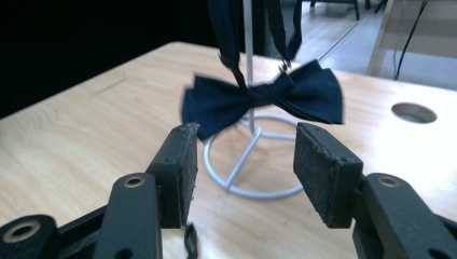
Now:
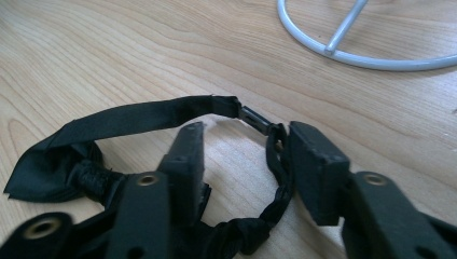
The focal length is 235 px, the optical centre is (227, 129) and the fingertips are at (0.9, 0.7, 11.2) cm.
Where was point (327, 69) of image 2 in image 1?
[226, 197]
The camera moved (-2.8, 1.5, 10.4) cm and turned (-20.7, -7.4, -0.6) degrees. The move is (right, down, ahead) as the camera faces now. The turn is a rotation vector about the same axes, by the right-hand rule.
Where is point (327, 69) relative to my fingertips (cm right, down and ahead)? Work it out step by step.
Same point in image 1: (226, 197)
Lens distortion: small
With the camera's turn undone = (226, 197) rotated by (20.7, 7.4, 0.6) degrees = (256, 110)
Shift in x = 256 - 327 = -71 px
Pixels from centre = 256 - 227 = 29 px
Depth = (focal length × move right - pixels from centre × move ahead) / shift = (235 × (-2.8) - 29 × 10.4) / (-71) = (-658 - 301.6) / (-71) = -959.6 / (-71) = 13.5 cm
Right of the camera = (x - centre x) × depth / focal length = (327 - 227) × 13.5 / 235 = 5.7 cm
Down from the camera = (y - centre y) × depth / focal length = (69 - 129) × 13.5 / 235 = -3.4 cm
From the fingertips = (right, down, depth) - fingertips = (5.7, -3.4, 13.5) - (0.9, 0.7, 11.2) = (4.8, -4.1, 2.3) cm
Between the fingers? no
